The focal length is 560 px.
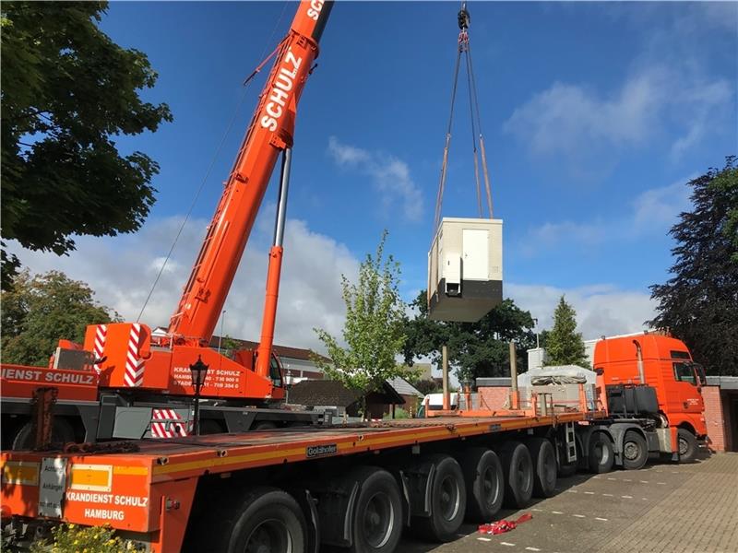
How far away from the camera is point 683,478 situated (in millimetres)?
13102

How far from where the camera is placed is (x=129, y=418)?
910cm

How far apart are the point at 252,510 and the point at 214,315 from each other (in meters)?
6.67

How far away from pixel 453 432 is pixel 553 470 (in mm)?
4279

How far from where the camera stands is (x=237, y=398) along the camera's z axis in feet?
35.4

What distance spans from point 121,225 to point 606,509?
8711 millimetres

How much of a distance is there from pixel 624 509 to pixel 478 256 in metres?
4.78

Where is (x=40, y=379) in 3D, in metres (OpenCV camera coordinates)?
(-4.84, 1.51, 8.31)

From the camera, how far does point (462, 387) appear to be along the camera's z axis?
49.9 ft

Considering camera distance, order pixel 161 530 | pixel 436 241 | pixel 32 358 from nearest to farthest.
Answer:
pixel 161 530
pixel 436 241
pixel 32 358

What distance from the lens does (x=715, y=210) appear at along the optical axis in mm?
27750

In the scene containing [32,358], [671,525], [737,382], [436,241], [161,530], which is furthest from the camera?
[32,358]

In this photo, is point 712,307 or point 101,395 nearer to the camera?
point 101,395

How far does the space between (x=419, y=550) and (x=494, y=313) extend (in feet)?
156

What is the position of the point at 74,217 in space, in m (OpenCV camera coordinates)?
(-3.80, -0.77, 7.29)

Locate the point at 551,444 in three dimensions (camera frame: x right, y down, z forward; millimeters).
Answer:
(3479, 3215, 10781)

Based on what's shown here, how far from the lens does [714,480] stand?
1282 centimetres

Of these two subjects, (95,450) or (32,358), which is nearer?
(95,450)

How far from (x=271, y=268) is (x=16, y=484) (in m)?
7.98

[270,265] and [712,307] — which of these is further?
[712,307]

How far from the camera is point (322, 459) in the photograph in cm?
563

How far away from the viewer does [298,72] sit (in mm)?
12086

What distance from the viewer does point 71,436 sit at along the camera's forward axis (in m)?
8.80
